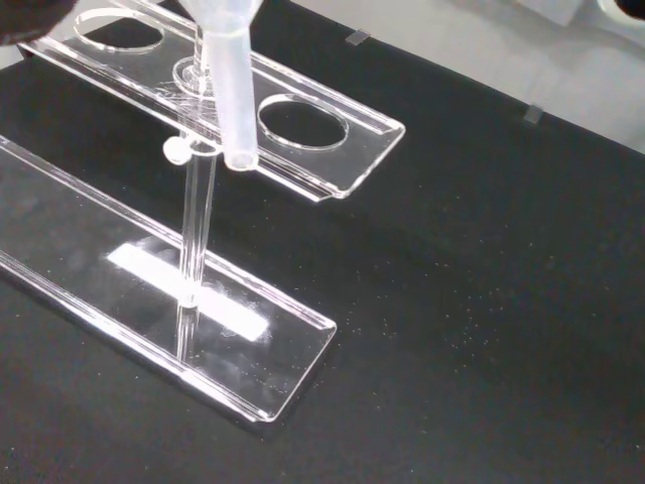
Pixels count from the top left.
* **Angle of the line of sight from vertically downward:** 47 degrees
